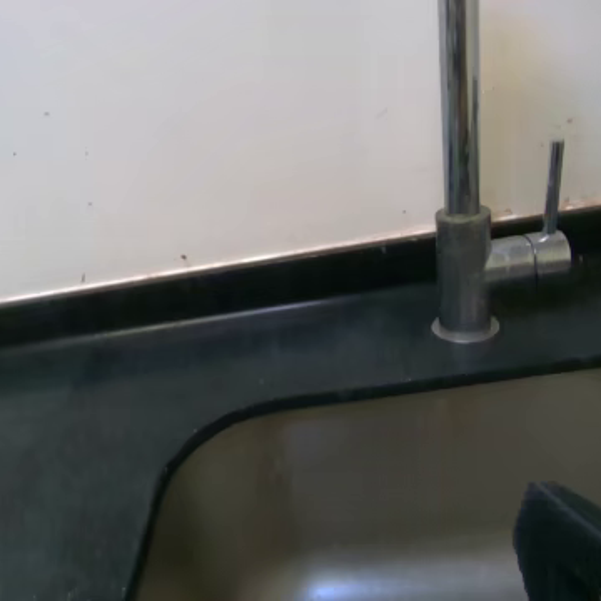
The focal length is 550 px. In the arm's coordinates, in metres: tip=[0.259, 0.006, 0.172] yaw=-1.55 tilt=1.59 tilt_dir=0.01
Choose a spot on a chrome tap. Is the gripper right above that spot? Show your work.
Chrome tap: pixel (453, 167)
Going straight down, the gripper lands: below the picture
Error right in the picture ≈ 0.127 m
Error up in the picture ≈ 0.308 m
Picture right, in the arm's axes = (cos(yaw), sin(yaw)) = (cos(-1.55), sin(-1.55)) = (0.021, -1.000)
Picture up, in the arm's axes = (-sin(yaw), cos(yaw)) = (1.000, 0.021)
Move = error right · picture right + error up · picture up = 0.127 · (0.021, -1.000) + 0.308 · (1.000, 0.021) = (0.311, -0.121) m
New position = tip + move = (0.259, 0.006) + (0.311, -0.121) = (0.570, -0.115) m
Distance to move = √(0.311² + (-0.121)²) = 0.334 m
Lined up (within 0.02 m)? 0.334 ≥ 0.02, so no
